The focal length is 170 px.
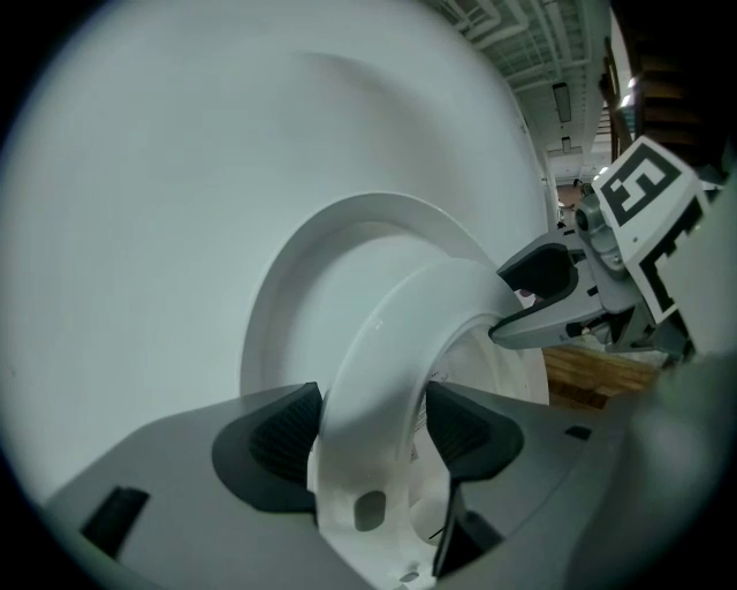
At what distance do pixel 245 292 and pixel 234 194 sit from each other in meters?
0.100

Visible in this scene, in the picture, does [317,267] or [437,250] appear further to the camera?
[437,250]

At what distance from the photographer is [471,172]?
346 mm

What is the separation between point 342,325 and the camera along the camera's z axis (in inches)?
6.41

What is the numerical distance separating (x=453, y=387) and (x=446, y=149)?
17.34 inches

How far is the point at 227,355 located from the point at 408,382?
15.5 cm

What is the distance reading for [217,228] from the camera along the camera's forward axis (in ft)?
0.412

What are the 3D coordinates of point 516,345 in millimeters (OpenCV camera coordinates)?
(122, 41, 118)

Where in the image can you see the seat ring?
[392,334]

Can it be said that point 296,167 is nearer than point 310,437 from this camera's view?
No

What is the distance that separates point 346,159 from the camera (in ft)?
0.615

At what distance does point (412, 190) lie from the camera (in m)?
0.241

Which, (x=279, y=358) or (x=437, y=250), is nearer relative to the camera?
(x=279, y=358)

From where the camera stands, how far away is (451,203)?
28.9 centimetres

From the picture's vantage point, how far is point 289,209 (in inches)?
6.25

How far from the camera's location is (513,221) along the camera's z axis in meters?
0.495

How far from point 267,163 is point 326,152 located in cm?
7.2

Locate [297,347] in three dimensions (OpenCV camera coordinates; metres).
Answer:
(-0.063, 0.044, 0.140)
